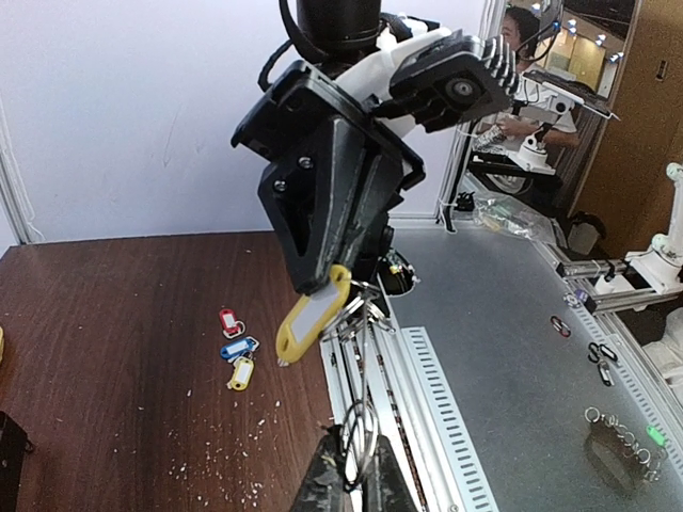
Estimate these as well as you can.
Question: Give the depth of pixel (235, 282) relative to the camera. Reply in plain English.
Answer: Seen from the camera, pixel (235, 282) lies at a depth of 58.2 cm.

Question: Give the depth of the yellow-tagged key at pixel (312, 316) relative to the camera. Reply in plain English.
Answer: Seen from the camera, the yellow-tagged key at pixel (312, 316) lies at a depth of 14.4 cm.

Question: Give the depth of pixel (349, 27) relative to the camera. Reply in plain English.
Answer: Seen from the camera, pixel (349, 27) lies at a depth of 18.7 cm.

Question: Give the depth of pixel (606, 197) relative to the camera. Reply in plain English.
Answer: Seen from the camera, pixel (606, 197) lies at a depth of 226.1 cm.

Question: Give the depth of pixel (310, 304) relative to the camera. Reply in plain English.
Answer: Seen from the camera, pixel (310, 304) lies at a depth of 14.7 cm.

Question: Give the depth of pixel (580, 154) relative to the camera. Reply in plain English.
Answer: Seen from the camera, pixel (580, 154) lies at a depth of 250.1 cm.

